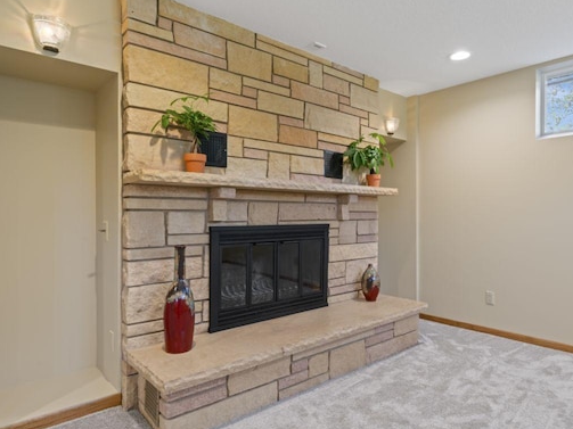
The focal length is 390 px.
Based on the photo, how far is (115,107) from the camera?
2.46 meters

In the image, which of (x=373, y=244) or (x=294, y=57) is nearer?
(x=294, y=57)

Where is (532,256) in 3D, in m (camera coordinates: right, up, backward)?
(2.26, -0.39, -3.47)

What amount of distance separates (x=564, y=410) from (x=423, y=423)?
2.96ft

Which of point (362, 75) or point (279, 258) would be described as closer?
point (279, 258)

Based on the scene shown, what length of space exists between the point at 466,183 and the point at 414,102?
115cm

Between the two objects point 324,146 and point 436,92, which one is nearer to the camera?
point 324,146

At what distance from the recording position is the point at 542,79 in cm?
342

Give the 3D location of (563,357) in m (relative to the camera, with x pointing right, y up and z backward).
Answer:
(2.26, -1.17, -3.09)

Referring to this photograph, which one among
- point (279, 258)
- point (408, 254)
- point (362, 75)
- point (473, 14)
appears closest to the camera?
point (473, 14)

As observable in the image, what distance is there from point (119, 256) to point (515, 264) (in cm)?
340

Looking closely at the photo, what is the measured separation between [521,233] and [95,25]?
3772 millimetres

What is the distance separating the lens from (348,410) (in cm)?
233

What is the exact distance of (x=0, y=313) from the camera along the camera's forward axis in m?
2.55

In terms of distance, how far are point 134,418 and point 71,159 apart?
5.63 feet

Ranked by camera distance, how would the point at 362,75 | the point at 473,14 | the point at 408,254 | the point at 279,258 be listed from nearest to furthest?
the point at 473,14 < the point at 279,258 < the point at 362,75 < the point at 408,254

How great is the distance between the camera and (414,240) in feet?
14.6

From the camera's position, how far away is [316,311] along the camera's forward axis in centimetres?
326

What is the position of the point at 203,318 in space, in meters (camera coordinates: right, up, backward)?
(-0.56, -0.70, -2.70)

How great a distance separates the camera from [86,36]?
7.53 ft

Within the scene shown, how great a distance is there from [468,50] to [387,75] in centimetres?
83

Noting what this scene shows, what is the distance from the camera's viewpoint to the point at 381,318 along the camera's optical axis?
3.07 meters

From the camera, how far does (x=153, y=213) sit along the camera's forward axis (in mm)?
2474
